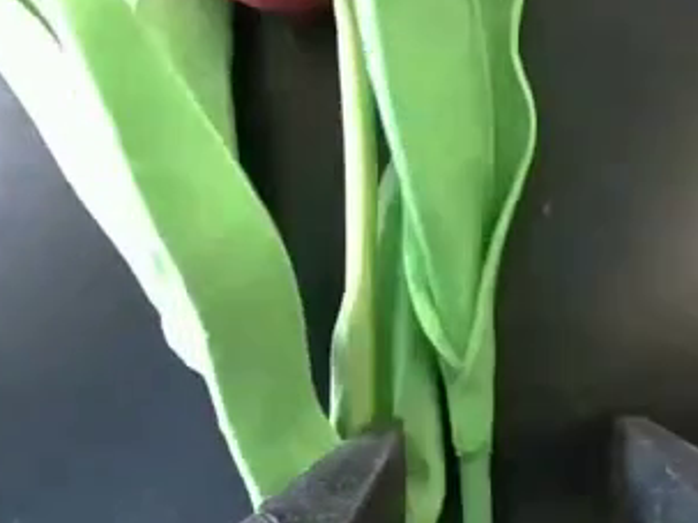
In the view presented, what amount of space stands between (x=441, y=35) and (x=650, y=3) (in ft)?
0.11

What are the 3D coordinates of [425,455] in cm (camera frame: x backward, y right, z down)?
(-10.6, 1.1, 2.8)

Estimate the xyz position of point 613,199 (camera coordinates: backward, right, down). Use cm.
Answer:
(-10.7, 3.9, -0.9)

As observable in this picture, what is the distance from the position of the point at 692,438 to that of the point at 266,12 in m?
0.09

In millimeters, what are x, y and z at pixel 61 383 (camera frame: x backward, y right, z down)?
(-133, -48, 21)

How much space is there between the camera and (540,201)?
11.1cm

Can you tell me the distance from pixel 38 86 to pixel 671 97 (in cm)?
9.4

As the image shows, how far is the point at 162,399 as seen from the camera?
128mm

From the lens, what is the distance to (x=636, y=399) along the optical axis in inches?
4.16

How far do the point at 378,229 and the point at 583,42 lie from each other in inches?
1.62

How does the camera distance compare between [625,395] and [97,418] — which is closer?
[625,395]

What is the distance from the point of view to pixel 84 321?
13.2cm

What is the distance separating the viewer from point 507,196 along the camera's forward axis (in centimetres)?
10.7

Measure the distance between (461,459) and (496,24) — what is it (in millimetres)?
63

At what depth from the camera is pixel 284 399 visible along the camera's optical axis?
0.10 meters

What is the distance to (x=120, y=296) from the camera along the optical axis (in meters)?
0.13

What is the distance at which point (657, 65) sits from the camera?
0.11 meters

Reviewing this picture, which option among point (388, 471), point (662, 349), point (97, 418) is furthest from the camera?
point (97, 418)

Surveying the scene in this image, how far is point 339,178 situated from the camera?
0.12 metres

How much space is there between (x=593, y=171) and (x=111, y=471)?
0.09 metres

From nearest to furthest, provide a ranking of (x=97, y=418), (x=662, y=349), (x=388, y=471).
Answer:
(x=388, y=471), (x=662, y=349), (x=97, y=418)

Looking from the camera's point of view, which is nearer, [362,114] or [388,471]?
[388,471]
